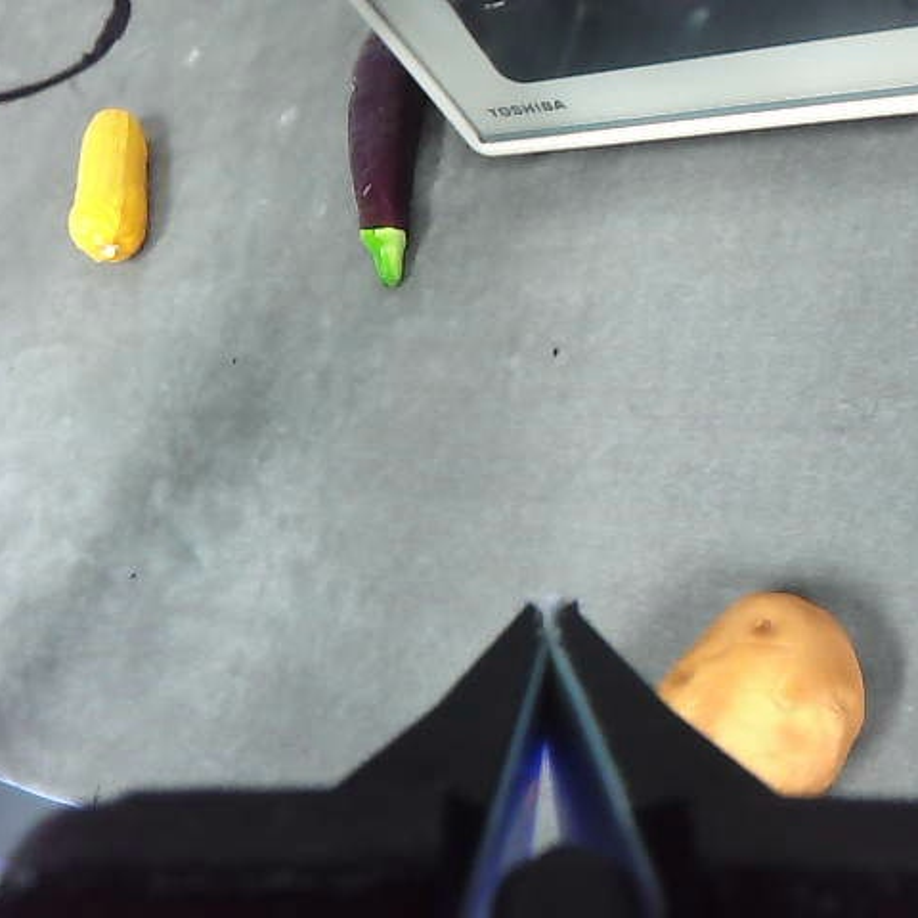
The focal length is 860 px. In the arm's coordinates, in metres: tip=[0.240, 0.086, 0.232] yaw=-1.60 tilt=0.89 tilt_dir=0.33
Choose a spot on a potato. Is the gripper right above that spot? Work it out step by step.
Potato: pixel (769, 691)
Spot straight below the gripper: (764, 749)
Offset right in the picture ≈ 0.004 m
Offset up in the picture ≈ 0.017 m
Picture right, in the arm's axes = (cos(yaw), sin(yaw)) = (cos(-1.60), sin(-1.60)) = (-0.029, -1.000)
Picture up, in the arm's axes = (-sin(yaw), cos(yaw)) = (1.000, -0.029)
Move = offset right · picture right + offset up · picture up = 0.004 · (-0.029, -1.000) + 0.017 · (1.000, -0.029) = (0.017, -0.004) m
Target = tip + move = (0.240, 0.086) + (0.017, -0.004) = (0.257, 0.082) m
Length of the move = √(0.017² + (-0.004)²) = 0.017 m
Lined up (within 0.02 m)? 0.017 < 0.02, so yes
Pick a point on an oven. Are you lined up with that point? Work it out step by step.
Oven: pixel (752, 79)
Spot straight below the gripper: (764, 749)
Offset right in the picture ≈ 0.024 m
Offset up in the picture ≈ 0.260 m
Picture right, in the arm's axes = (cos(yaw), sin(yaw)) = (cos(-1.60), sin(-1.60)) = (-0.029, -1.000)
Picture up, in the arm's axes = (-sin(yaw), cos(yaw)) = (1.000, -0.029)
Move = offset right · picture right + offset up · picture up = 0.024 · (-0.029, -1.000) + 0.260 · (1.000, -0.029) = (0.259, -0.032) m
Target = tip + move = (0.240, 0.086) + (0.259, -0.032) = (0.499, 0.054) m
Length of the move = √(0.259² + (-0.032)²) = 0.261 m
Lined up (within 0.02 m)? 0.261 ≥ 0.02, so no
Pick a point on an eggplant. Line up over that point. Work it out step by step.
Eggplant: pixel (383, 155)
Spot straight below the gripper: (764, 749)
Offset right in the picture ≈ -0.174 m
Offset up in the picture ≈ 0.313 m
Picture right, in the arm's axes = (cos(yaw), sin(yaw)) = (cos(-1.60), sin(-1.60)) = (-0.029, -1.000)
Picture up, in the arm's axes = (-sin(yaw), cos(yaw)) = (1.000, -0.029)
Move = offset right · picture right + offset up · picture up = -0.174 · (-0.029, -1.000) + 0.313 · (1.000, -0.029) = (0.318, 0.165) m
Target = tip + move = (0.240, 0.086) + (0.318, 0.165) = (0.558, 0.251) m
Length of the move = √(0.318² + 0.165²) = 0.358 m
Already lined up (within 0.02 m)? 0.358 ≥ 0.02, so no
